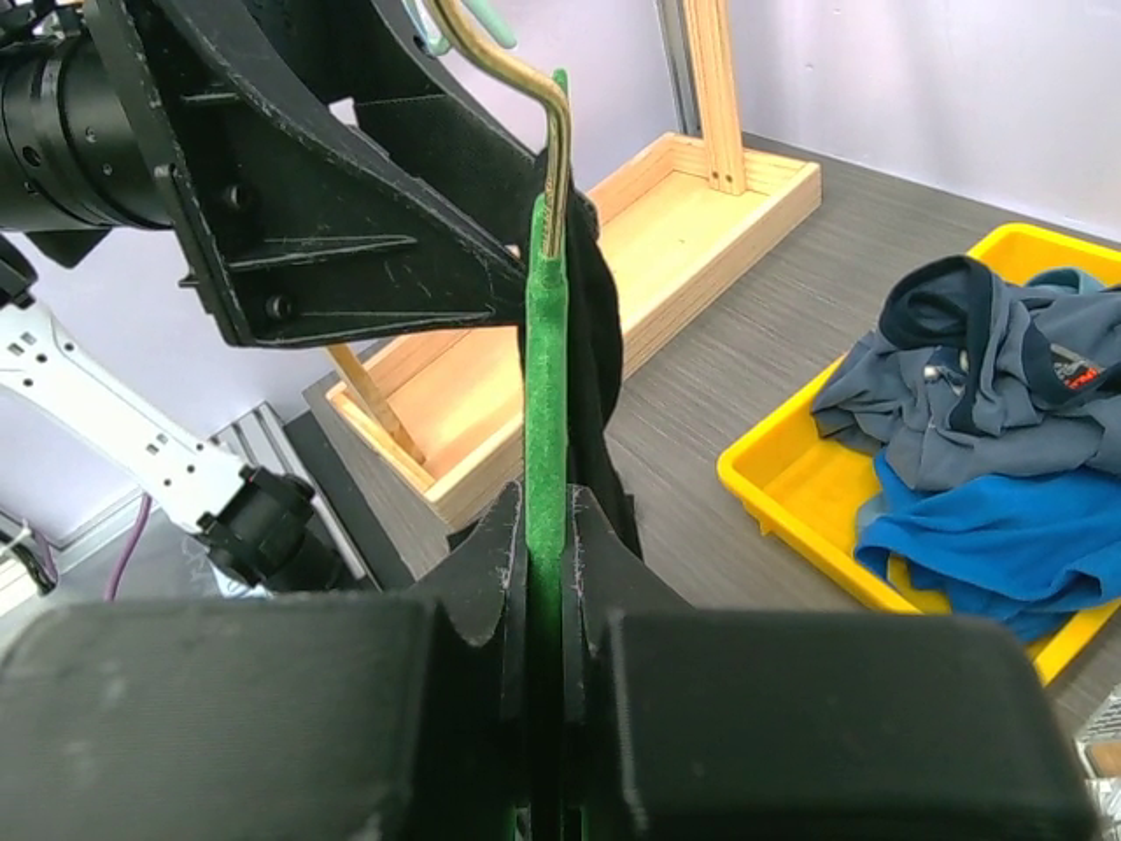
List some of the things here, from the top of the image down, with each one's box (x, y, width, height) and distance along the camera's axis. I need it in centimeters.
1. wooden rack: [328, 0, 493, 529], 85.3 cm
2. yellow plastic bin: [718, 224, 403, 459], 56.1 cm
3. gray clothing: [813, 258, 308, 233], 47.0 cm
4. blue cloth: [855, 452, 266, 189], 40.5 cm

